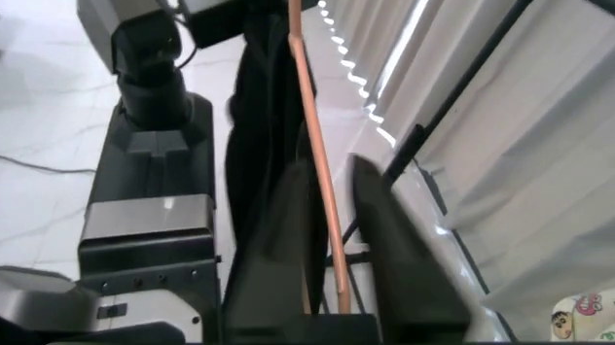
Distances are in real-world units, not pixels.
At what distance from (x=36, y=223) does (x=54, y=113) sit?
0.616m

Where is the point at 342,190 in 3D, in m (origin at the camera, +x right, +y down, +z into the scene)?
(0.170, 0.092, 1.556)

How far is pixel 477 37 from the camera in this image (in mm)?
1423

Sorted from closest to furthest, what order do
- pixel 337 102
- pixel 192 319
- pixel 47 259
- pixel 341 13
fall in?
pixel 192 319 → pixel 47 259 → pixel 337 102 → pixel 341 13

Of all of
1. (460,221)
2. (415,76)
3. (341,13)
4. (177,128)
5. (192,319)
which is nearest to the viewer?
(192,319)

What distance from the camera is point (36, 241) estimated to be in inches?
41.94

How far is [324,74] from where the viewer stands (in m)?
2.294

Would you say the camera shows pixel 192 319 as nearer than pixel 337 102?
Yes

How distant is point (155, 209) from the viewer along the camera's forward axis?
1.282 feet

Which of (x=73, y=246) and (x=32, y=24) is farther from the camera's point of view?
(x=32, y=24)

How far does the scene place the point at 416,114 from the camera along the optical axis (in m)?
1.744

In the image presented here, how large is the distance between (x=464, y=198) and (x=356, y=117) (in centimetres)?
85.6

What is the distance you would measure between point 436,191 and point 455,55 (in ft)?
2.306

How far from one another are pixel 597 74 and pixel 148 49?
131.6 cm

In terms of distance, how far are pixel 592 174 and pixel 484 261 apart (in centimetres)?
56.6

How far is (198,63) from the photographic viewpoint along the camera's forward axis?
200.0cm

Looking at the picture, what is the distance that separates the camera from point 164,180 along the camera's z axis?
0.422 meters

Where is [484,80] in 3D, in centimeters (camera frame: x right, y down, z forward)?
(82.9, -43.4, 147.4)

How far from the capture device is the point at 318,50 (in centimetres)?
250.9

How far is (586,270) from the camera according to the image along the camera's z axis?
3.525 ft

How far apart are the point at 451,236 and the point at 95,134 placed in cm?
176.1

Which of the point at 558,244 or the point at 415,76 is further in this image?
the point at 415,76

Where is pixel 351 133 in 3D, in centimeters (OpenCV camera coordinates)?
(26.9, -23.6, 192.4)
